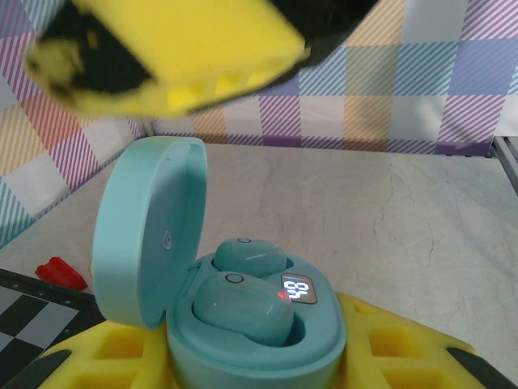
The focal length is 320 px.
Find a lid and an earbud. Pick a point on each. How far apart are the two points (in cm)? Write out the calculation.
Lid: at (135, 207), depth ≈ 5.3 cm
Earbud: at (232, 301), depth ≈ 6.3 cm
Difference across the image ≈ 2.5 cm
Depth difference = 6.3 - 5.3 = 1.0 cm
Total distance = √(difference across the image² + depth difference²) = √(2.5² + 1.0²) = 2.7 cm
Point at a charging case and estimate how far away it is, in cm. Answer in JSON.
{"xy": [148, 275], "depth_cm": 6.6}
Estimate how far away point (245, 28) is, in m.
0.079
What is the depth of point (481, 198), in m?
0.438
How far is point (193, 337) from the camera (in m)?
0.059
